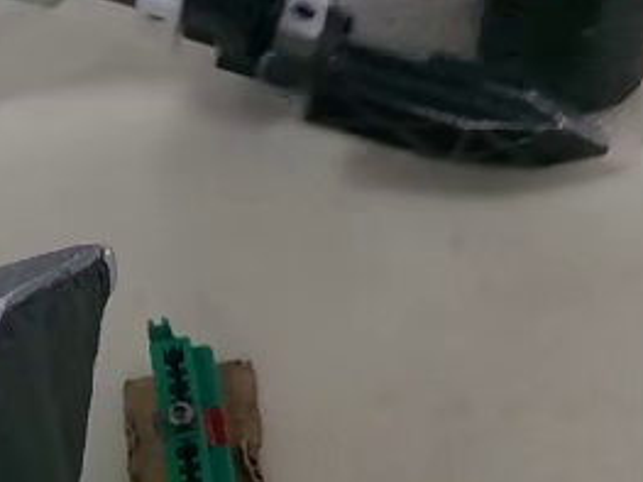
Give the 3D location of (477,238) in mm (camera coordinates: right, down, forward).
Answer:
(38, -1, 228)

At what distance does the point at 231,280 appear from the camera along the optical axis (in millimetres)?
226

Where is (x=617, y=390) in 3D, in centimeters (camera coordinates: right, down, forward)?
(6.3, 3.1, 20.3)

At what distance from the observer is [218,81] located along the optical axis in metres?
0.264

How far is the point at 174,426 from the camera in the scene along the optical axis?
19.4cm

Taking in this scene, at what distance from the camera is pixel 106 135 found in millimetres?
254

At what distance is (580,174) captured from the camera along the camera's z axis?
23.7 cm

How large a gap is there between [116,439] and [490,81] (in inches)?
4.65

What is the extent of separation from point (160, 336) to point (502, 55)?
4.39 inches

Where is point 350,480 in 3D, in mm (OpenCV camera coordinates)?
(6, 48, 196)

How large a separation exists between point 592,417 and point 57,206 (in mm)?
136

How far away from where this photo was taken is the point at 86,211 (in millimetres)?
240

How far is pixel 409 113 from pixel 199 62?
0.073m

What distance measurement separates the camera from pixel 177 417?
0.636 ft

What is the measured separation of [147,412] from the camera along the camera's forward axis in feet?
0.656

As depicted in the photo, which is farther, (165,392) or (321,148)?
(321,148)

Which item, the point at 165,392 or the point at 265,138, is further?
the point at 265,138

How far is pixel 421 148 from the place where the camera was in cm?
23.5

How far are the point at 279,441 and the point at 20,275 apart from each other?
0.399 feet

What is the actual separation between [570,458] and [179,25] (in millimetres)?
133
